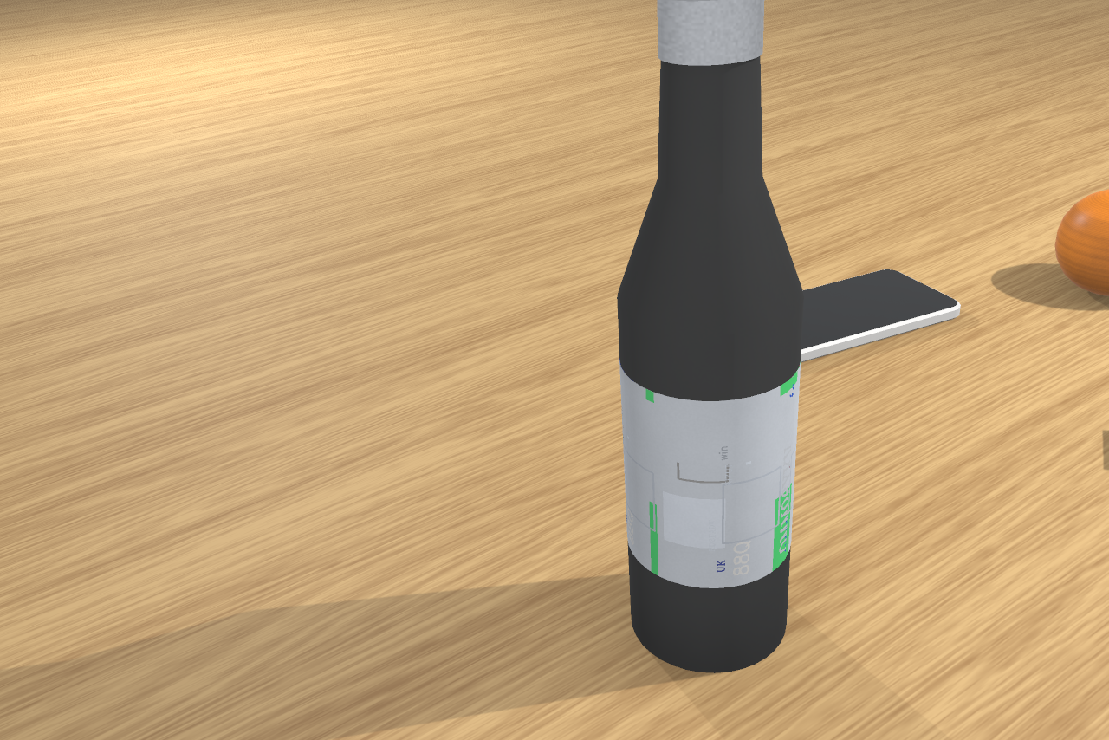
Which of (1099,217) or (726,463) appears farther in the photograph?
(1099,217)

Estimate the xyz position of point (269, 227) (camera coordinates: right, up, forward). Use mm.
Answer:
(-237, 119, 833)

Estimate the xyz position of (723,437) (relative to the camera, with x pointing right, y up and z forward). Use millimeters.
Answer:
(53, -21, 317)

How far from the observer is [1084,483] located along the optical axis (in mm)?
449

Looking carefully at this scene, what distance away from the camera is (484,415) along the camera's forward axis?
0.539 m

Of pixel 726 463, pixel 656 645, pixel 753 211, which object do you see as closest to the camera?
pixel 753 211

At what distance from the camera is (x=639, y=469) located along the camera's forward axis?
1.116 ft

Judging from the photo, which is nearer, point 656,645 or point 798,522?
point 656,645

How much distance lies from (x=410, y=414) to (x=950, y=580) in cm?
28.4

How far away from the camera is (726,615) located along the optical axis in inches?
13.89

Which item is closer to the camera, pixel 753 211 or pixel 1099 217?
pixel 753 211

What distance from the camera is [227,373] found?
0.604m

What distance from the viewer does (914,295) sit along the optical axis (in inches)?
24.18

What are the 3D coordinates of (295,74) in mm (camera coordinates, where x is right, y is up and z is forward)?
(-359, 409, 1389)

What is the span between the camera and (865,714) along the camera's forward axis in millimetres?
344

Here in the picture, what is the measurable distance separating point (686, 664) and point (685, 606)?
28 millimetres

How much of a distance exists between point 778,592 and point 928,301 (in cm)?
30.9

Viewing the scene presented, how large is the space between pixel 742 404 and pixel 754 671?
0.113 metres

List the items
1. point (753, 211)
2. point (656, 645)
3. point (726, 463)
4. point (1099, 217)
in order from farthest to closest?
point (1099, 217), point (656, 645), point (726, 463), point (753, 211)

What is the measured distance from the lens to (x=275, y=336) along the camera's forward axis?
25.40 inches

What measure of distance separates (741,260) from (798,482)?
0.647 ft

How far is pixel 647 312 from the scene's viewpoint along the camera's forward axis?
1.013ft

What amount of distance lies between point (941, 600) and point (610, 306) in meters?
0.313
